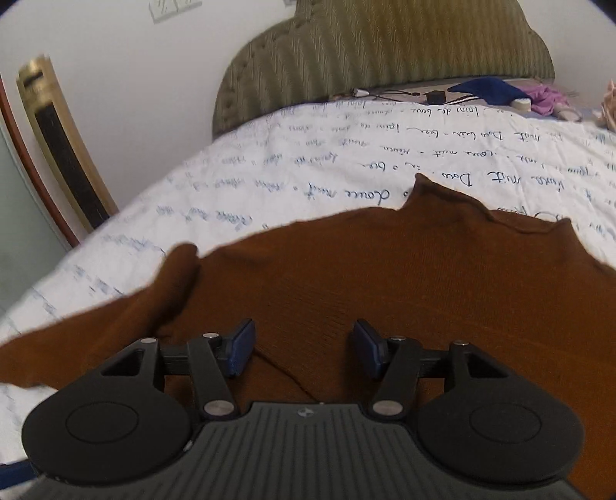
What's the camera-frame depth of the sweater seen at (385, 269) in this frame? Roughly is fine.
8 in.
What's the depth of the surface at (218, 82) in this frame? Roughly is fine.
32 in.
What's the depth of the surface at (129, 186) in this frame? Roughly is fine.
36 in.
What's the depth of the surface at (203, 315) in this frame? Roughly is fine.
8 in.
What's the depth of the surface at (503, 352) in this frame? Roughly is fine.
5 in.
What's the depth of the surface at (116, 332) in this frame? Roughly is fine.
6 in.
